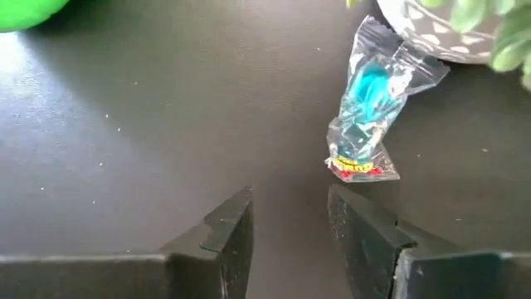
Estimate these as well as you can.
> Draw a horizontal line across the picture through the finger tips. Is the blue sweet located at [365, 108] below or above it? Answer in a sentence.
The blue sweet located at [365, 108] appears above the finger tips in the picture.
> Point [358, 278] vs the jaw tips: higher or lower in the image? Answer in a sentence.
Point [358, 278] is lower in the image.
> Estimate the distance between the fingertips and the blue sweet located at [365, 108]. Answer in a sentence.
The distance from the fingertips to the blue sweet located at [365, 108] is 4.4 centimetres.
